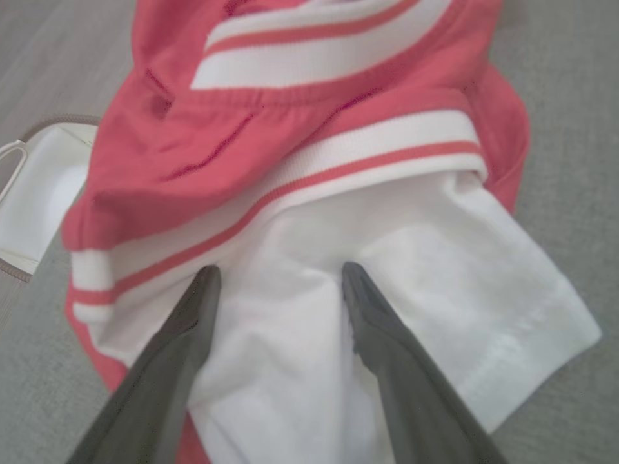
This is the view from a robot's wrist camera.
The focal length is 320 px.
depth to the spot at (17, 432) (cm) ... 11
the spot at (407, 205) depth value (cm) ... 9
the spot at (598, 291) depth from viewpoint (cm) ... 10
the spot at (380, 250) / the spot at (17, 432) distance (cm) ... 16
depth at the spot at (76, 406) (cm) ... 11
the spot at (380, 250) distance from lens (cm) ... 10
